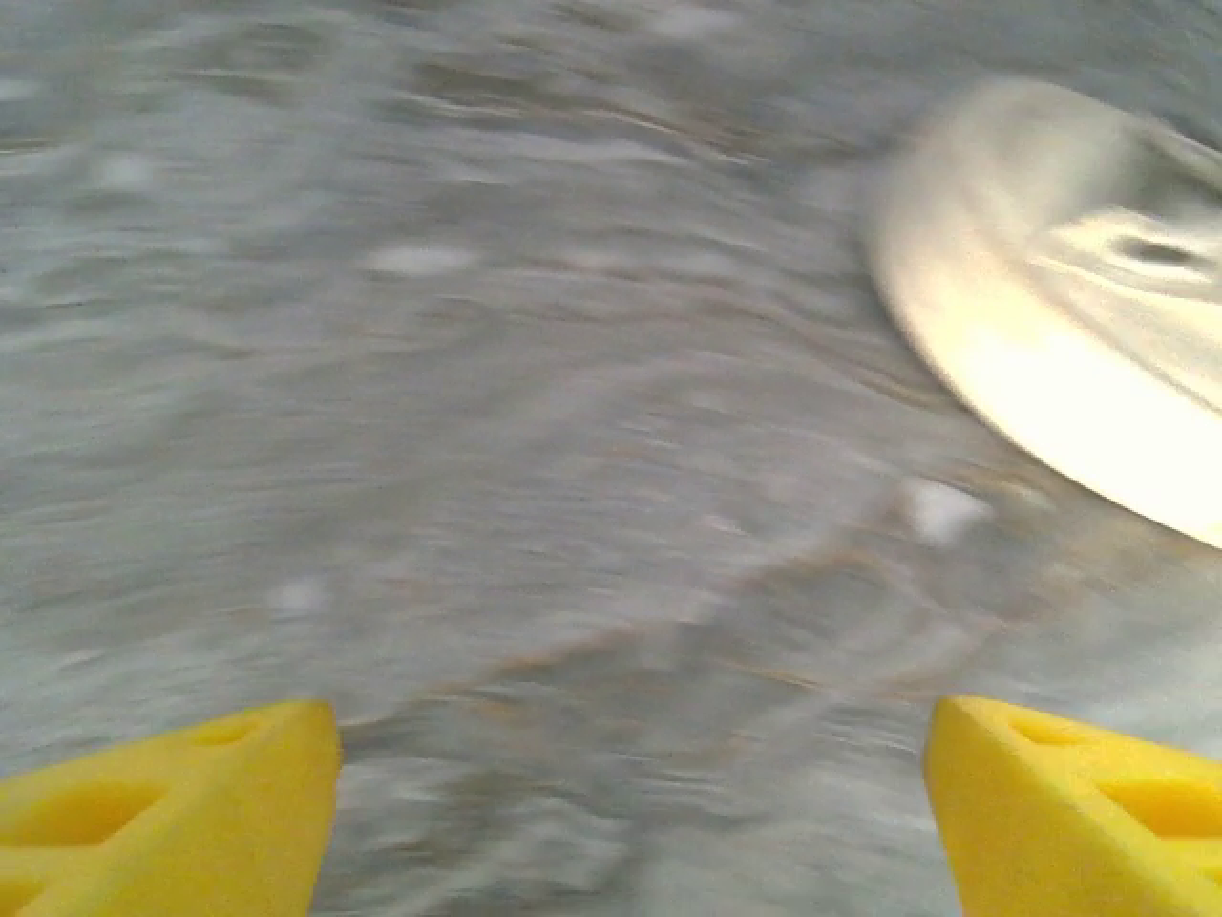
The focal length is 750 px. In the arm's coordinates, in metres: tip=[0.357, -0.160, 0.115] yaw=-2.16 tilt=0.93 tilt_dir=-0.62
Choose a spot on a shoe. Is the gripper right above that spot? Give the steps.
Shoe: at (1045, 228)
Going straight down, the gripper lands at: (617, 793)
Offset right in the image ≈ 0.112 m
Offset up in the image ≈ 0.134 m
Image right, in the arm's axes = (cos(yaw), sin(yaw)) = (cos(-2.16), sin(-2.16)) = (-0.556, -0.831)
Image up, in the arm's axes = (-sin(yaw), cos(yaw)) = (0.831, -0.556)
Move = offset right · image right + offset up · image up = 0.112 · (-0.556, -0.831) + 0.134 · (0.831, -0.556) = (0.049, -0.168) m
Goal = tip + move = (0.357, -0.160) + (0.049, -0.168) = (0.406, -0.328) m
Distance to move = √(0.049² + (-0.168)²) = 0.175 m
Lined up (within 0.02 m)? 0.175 ≥ 0.02, so no
